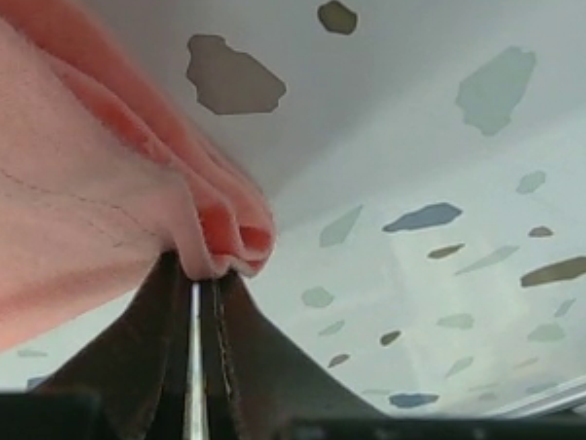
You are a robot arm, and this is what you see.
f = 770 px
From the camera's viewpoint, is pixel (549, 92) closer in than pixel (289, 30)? no
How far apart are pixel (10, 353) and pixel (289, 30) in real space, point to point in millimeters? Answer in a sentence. The distance is about 115 mm.
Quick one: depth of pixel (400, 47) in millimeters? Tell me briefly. About 116 mm from the camera.
